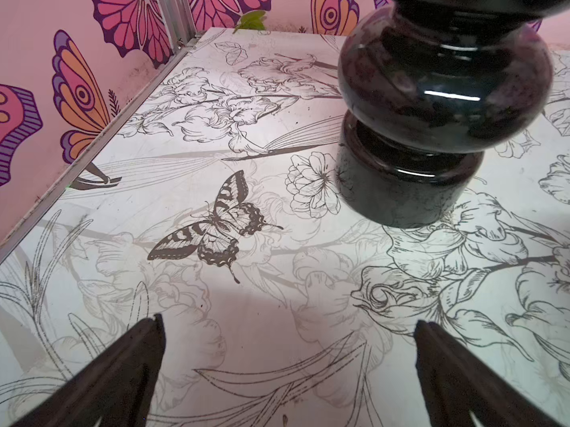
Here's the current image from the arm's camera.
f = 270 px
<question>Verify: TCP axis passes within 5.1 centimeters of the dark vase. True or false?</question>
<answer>false</answer>
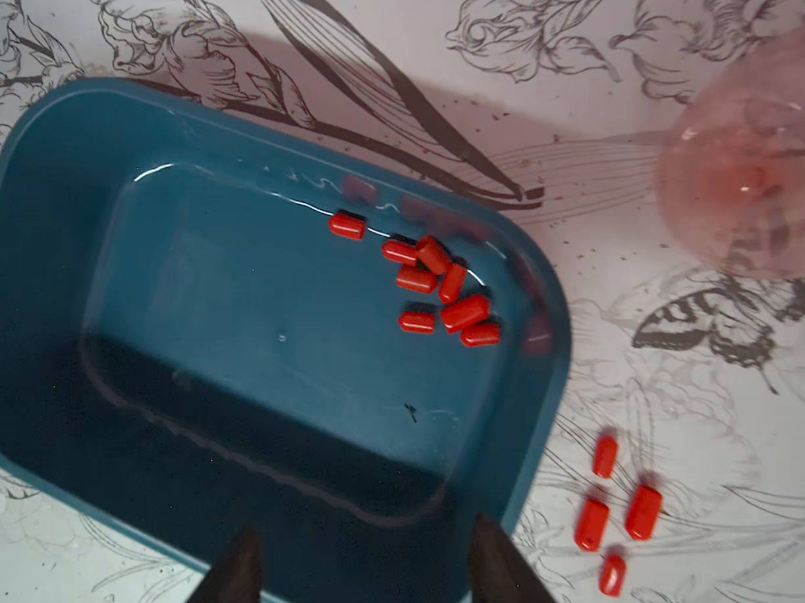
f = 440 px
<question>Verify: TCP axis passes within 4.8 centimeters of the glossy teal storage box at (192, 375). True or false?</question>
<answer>false</answer>
